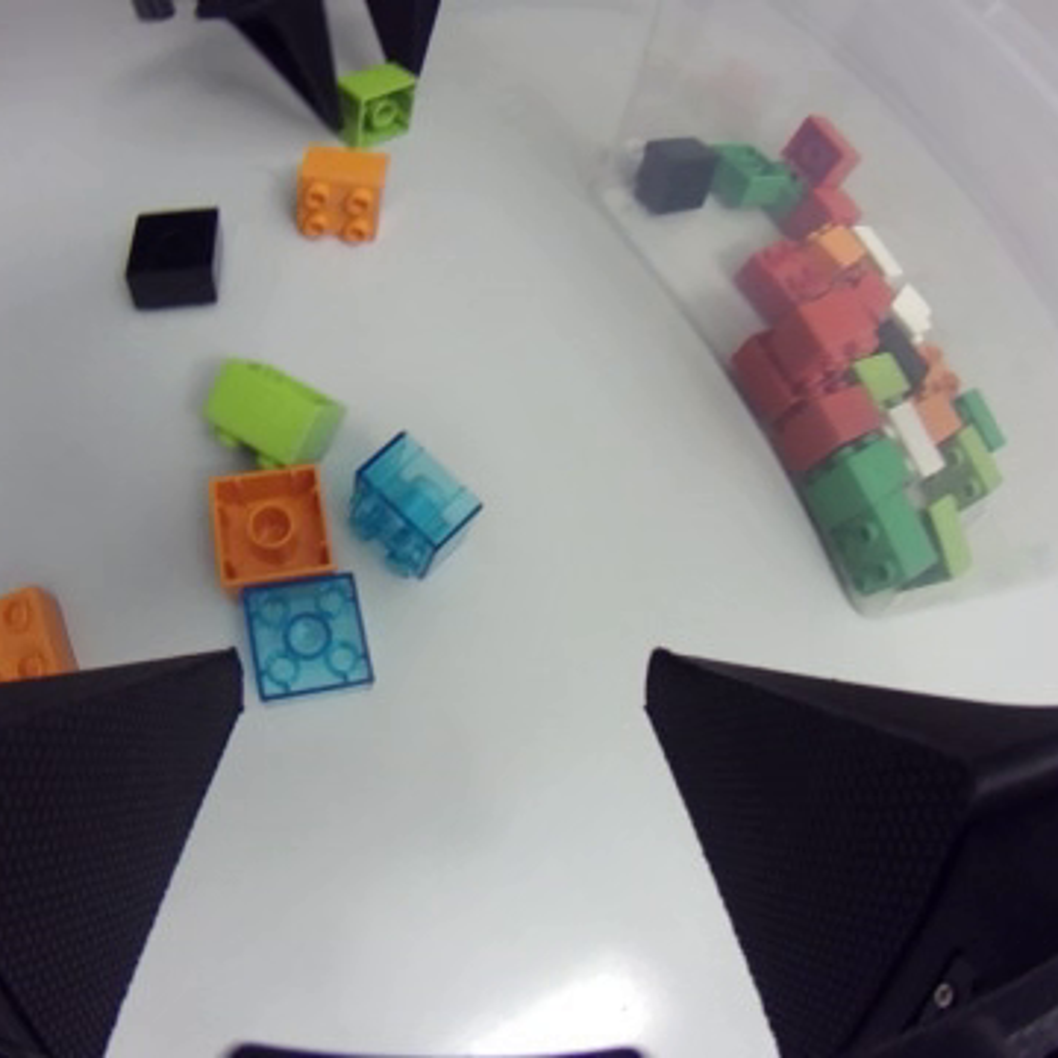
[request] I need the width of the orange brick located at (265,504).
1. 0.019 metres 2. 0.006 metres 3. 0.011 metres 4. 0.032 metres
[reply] 4. 0.032 metres
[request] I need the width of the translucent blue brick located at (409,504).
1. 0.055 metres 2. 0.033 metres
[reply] 2. 0.033 metres
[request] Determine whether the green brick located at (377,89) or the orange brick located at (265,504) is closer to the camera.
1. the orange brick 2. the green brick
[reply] 1. the orange brick
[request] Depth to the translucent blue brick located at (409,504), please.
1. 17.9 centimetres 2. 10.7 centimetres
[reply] 1. 17.9 centimetres
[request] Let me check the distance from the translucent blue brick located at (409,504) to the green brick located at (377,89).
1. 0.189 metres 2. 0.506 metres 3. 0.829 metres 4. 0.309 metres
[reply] 1. 0.189 metres
